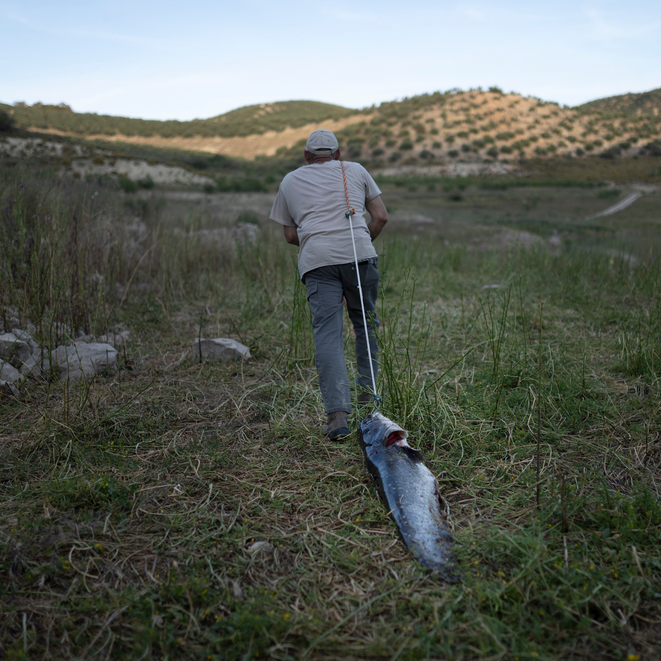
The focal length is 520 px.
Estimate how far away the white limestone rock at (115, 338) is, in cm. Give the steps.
Edges: (97, 340), (130, 336)
Real size: about 29.1 cm
Size in the image = sqrt((130 - 97)^2 + (340 - 336)^2) = 33 px
Depth = focal length * real size / size in the image = 520 * 29.1 / 33 = 458.5 cm
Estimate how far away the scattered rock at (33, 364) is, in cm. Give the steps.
Edges: (19, 367), (50, 366)
Real size: about 21.4 cm
Size in the image = sqrt((50 - 19)^2 + (367 - 366)^2) = 31 px
Depth = focal length * real size / size in the image = 520 * 21.4 / 31 = 359.0 cm
